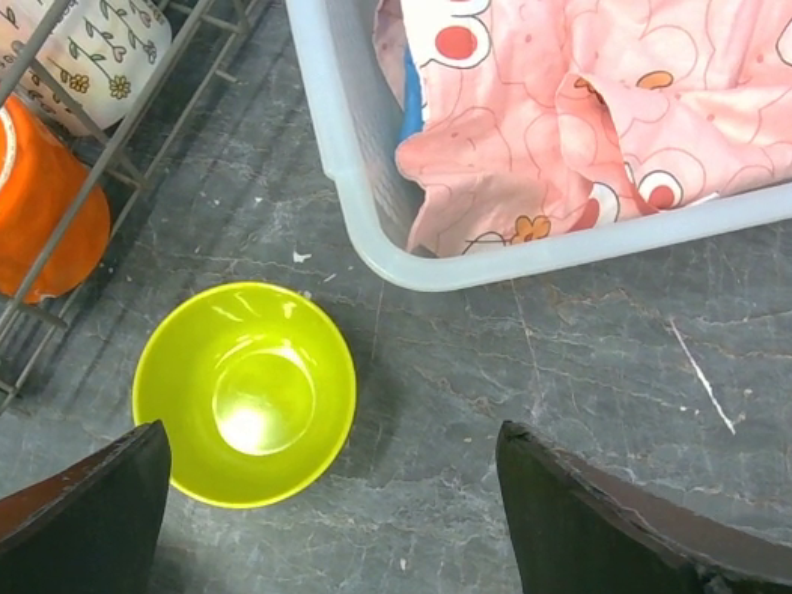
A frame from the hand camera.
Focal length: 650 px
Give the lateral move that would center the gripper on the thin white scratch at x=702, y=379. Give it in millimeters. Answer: Right 196 millimeters.
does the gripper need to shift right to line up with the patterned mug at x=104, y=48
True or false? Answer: False.
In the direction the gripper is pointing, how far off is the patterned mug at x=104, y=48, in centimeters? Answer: 24.2 centimeters.
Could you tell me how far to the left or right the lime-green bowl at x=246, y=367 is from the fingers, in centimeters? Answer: Left 5.1 centimeters.
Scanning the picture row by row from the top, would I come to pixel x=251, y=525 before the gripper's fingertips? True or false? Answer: False.
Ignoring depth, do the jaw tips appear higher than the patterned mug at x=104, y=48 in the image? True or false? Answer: False.
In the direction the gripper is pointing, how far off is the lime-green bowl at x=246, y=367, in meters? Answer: 0.148 meters.
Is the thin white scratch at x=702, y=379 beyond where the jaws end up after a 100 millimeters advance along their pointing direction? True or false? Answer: True.
